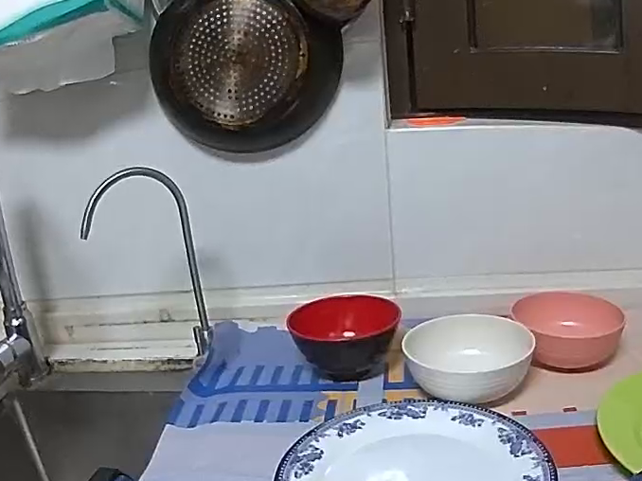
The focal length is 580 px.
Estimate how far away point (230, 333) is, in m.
0.686
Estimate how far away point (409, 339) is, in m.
0.583
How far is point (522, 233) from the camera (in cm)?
69.9
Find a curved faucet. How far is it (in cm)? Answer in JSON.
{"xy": [200, 331], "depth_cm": 62.5}
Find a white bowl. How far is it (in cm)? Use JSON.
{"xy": [463, 374], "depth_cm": 50.8}
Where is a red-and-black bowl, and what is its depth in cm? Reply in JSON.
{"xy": [337, 348], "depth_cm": 56.8}
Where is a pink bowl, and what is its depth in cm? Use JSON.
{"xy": [558, 314], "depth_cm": 65.9}
